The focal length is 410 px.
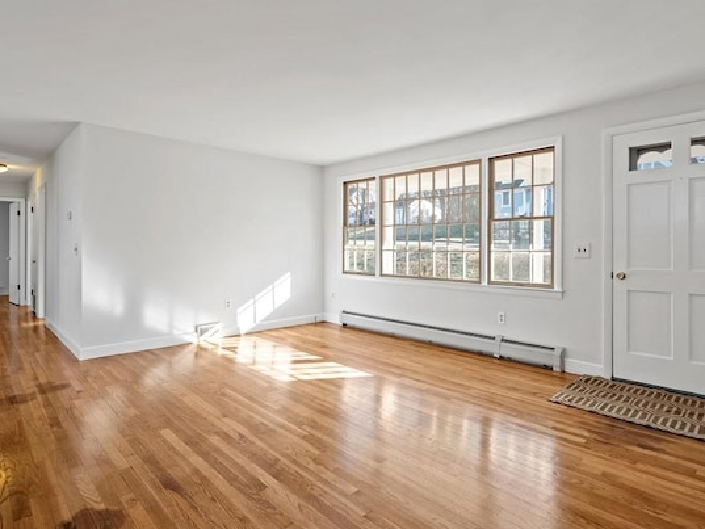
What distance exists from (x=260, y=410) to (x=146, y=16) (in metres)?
2.78

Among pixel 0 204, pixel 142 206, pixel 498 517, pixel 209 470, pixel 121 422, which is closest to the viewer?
pixel 498 517

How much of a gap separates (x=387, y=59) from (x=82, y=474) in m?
3.22

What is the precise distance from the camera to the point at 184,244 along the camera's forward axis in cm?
541

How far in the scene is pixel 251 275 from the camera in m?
6.07

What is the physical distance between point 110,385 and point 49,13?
299 cm

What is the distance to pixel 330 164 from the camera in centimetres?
673

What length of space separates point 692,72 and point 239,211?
17.1 ft

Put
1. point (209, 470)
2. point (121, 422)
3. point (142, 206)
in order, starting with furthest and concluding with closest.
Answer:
point (142, 206)
point (121, 422)
point (209, 470)

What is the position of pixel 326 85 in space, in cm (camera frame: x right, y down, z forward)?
(-22, -150, 340)

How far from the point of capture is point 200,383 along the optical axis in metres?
3.90

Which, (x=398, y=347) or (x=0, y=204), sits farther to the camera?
(x=0, y=204)

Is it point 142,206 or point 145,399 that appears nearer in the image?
point 145,399

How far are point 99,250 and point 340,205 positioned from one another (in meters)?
3.35

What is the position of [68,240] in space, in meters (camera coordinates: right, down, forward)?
(-3.50, -0.30, 5.23)

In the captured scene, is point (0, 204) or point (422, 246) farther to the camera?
point (0, 204)

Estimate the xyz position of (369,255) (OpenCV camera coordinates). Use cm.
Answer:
(27, -15, 629)

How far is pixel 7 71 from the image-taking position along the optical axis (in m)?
3.20

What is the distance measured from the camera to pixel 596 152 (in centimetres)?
382

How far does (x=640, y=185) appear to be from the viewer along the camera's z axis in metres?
3.56

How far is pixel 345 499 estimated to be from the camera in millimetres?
2108

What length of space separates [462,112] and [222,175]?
133 inches

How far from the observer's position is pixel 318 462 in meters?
2.47
